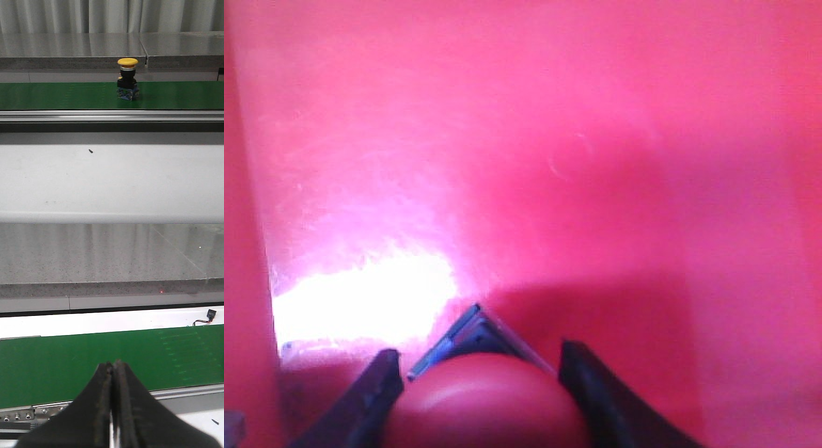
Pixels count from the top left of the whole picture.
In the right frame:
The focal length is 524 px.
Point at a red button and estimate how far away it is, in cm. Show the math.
Location: (485, 432)
Edges: (384, 432), (586, 432)
Apparent span = 586 − 384 = 202 px
True span ≈ 3.4 cm
Depth = focal length × true span ÷ apparent span = 524 × 3.4 ÷ 202 = 8.8 cm
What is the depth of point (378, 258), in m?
0.19
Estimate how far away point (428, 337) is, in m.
0.18
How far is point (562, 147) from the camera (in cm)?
18.6
